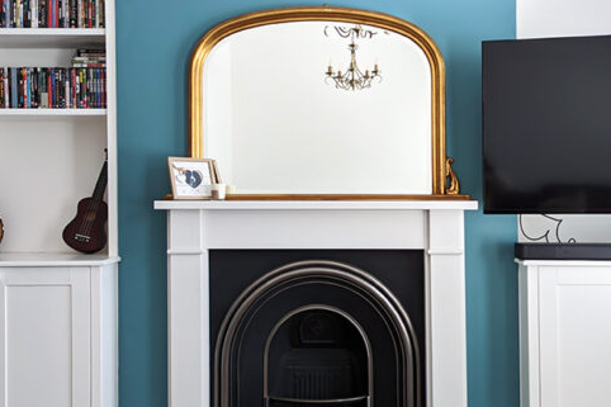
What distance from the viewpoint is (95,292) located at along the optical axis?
103 inches

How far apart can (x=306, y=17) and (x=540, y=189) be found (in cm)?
115

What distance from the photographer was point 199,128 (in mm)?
2785

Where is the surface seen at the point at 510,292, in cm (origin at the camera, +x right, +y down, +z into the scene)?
(84, 36, 271)

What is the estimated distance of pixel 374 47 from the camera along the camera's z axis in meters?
2.73

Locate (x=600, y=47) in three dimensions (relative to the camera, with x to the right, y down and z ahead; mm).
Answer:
(1109, -587, 2457)

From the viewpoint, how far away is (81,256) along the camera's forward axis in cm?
278

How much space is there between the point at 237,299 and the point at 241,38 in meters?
1.06

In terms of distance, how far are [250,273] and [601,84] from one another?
1539mm

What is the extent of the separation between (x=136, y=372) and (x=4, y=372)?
485mm

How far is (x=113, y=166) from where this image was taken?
2.77 meters

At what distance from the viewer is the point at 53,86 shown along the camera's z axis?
2819 millimetres

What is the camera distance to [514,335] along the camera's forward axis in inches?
107

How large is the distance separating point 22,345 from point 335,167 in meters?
1.36

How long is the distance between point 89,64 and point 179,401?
1405mm

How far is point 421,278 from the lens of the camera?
266cm

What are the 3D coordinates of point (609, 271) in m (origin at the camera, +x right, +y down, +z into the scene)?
(1.14, 0.26, 2.48)

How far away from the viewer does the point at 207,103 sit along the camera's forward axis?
2.80m
